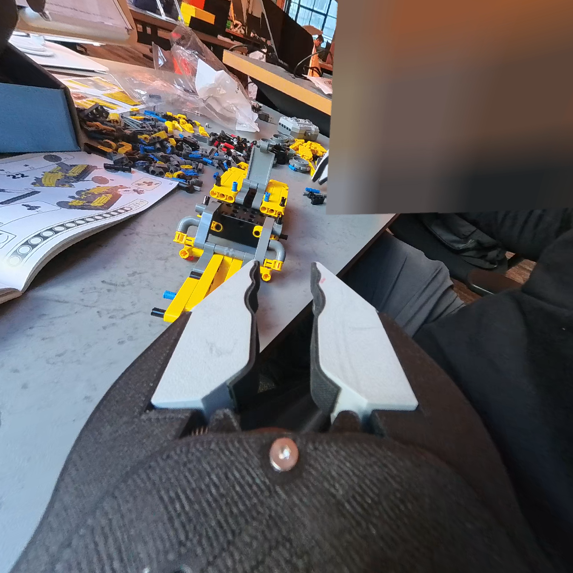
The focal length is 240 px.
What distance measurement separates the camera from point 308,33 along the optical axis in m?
1.039

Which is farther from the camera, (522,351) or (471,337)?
(471,337)

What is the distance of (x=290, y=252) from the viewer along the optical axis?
0.249 metres

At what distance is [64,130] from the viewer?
239 mm

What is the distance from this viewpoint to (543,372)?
15.9cm

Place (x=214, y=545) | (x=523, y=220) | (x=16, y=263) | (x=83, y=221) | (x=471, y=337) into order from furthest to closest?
(x=523, y=220), (x=471, y=337), (x=83, y=221), (x=16, y=263), (x=214, y=545)

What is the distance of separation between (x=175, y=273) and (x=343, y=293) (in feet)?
0.451

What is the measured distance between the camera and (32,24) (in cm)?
33.2

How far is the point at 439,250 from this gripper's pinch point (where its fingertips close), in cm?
103.1

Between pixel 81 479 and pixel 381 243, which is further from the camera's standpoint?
pixel 381 243

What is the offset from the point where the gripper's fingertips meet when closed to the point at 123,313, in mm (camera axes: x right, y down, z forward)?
(-102, 32, -2)

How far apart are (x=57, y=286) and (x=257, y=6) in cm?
757.4

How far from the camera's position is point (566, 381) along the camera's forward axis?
5.78 inches

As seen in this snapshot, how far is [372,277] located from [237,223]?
257 mm

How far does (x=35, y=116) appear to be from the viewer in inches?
8.61

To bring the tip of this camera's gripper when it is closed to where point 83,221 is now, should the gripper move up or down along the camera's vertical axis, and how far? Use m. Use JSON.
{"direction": "up", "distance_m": 0.032}

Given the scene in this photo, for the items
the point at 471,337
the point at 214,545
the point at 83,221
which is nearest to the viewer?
the point at 214,545

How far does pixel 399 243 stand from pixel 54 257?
440 millimetres

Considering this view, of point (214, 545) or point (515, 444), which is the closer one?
point (214, 545)

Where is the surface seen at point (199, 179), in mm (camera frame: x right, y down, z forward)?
(-109, -133, 300)

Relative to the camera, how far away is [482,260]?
0.935 m

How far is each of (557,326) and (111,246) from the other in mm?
339

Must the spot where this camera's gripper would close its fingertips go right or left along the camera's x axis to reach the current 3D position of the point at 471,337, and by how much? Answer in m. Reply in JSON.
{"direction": "right", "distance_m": 0.171}

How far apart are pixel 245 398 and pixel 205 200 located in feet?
0.576

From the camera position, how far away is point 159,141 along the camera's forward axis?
32.6 cm

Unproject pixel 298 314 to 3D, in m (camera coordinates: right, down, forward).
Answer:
(0.009, 0.023, 0.194)

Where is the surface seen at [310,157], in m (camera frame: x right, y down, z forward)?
(0.046, -0.247, 0.459)
